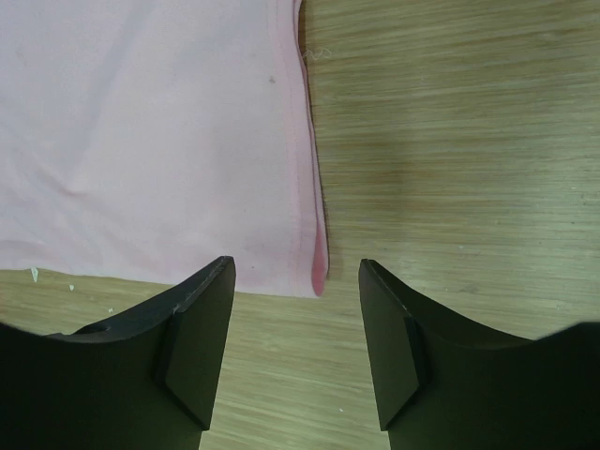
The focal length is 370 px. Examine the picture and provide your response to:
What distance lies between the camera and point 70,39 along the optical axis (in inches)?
10.20

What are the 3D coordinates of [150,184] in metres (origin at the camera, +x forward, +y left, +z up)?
(0.263, 0.108, 0.029)

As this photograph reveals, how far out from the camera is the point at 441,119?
186 millimetres

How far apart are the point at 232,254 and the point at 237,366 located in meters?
0.09

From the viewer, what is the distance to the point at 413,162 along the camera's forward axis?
0.20 meters

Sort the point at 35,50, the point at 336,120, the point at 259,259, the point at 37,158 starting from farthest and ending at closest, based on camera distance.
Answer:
the point at 37,158
the point at 35,50
the point at 259,259
the point at 336,120

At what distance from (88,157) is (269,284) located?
0.17m

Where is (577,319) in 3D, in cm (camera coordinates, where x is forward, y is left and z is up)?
(18.5, -14.1, -4.8)

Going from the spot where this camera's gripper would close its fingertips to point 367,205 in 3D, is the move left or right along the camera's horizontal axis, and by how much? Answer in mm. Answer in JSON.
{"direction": "right", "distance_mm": 40}

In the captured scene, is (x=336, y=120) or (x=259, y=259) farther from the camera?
(x=259, y=259)

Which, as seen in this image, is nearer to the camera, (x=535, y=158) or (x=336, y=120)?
(x=535, y=158)

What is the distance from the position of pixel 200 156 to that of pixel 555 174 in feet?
0.66

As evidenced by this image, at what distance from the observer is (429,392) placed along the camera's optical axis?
2.78 inches

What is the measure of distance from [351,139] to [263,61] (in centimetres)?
6.8

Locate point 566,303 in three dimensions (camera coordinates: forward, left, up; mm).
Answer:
(185, -135, -40)

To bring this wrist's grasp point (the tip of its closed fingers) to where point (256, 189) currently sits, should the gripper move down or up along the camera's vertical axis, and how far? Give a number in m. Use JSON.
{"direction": "up", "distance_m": 0.040}

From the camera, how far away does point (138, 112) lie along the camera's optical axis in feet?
0.83

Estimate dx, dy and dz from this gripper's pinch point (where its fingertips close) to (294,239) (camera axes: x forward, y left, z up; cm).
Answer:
(7.9, 0.1, 0.9)

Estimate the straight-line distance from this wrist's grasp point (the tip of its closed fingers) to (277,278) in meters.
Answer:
0.09

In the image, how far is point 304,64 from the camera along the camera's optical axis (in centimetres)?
20.5

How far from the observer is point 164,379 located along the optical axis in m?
0.08

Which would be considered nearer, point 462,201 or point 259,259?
point 462,201

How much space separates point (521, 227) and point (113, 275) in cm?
29.1

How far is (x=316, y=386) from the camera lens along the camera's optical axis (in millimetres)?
253

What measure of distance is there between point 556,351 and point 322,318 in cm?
20.4

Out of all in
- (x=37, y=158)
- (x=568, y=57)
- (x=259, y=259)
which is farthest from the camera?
(x=37, y=158)

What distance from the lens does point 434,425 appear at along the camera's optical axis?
0.239 feet
